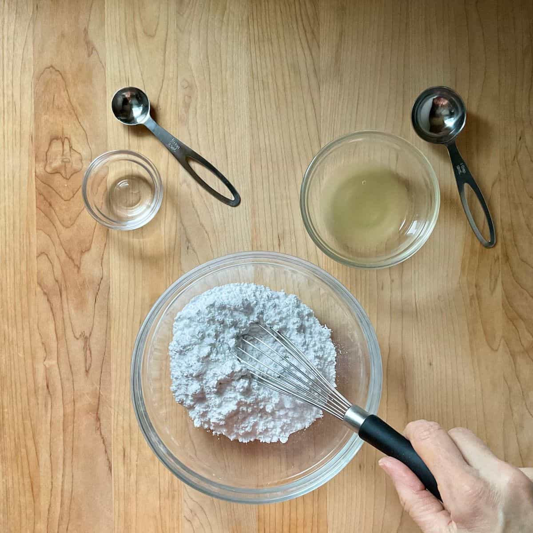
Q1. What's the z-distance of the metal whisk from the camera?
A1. Close to 54.5 cm.

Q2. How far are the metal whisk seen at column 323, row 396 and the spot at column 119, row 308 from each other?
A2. ~16.7 cm

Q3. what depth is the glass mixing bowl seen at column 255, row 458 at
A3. I'd estimate 57.4 cm.

